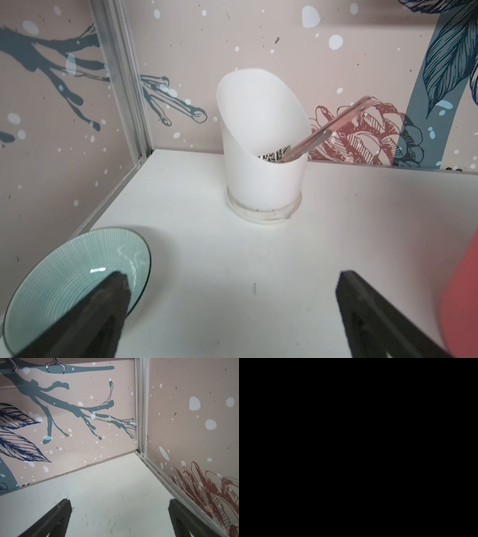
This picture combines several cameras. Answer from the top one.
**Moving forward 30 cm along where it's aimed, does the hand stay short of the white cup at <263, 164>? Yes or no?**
no

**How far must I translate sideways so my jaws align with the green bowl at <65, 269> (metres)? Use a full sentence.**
The lateral offset of the green bowl at <65, 269> from the gripper fingertips is 0.170 m to the left.

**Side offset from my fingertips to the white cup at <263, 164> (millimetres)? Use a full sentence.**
The TCP must translate sideways to align with the white cup at <263, 164>, by 35 mm to the right.

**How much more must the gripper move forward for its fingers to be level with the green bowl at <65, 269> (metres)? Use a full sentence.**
The forward distance from the fingertips along the gripper's axis to the green bowl at <65, 269> is 0.092 m.

